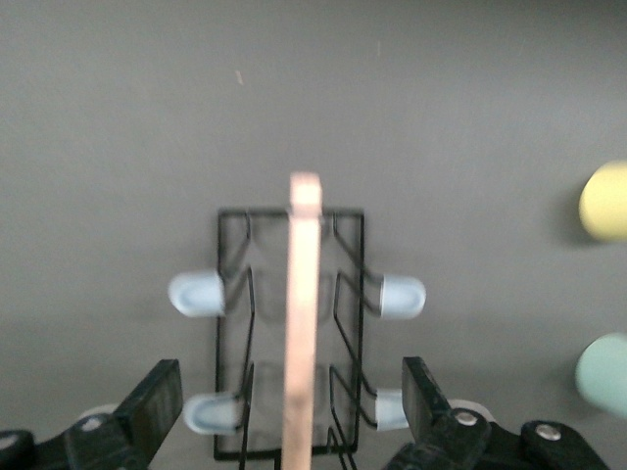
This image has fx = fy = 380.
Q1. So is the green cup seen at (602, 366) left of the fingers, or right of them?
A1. right

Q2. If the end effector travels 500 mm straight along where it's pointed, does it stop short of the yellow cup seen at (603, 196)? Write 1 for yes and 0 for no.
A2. 0

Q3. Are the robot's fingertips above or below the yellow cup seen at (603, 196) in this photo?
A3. below

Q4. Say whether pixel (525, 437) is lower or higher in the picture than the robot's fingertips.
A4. lower

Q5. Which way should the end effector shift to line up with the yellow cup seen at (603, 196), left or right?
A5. right

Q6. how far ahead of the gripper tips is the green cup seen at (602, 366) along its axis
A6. 7.8 in

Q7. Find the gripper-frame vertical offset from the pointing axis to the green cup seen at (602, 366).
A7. down: 3.1 in

